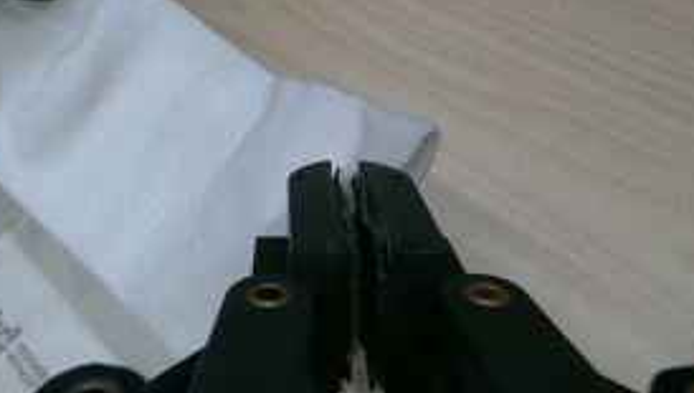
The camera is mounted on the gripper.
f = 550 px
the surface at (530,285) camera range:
18 cm
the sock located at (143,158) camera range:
16 cm
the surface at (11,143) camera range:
16 cm
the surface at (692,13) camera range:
23 cm
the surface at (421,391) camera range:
8 cm
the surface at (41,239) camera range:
19 cm
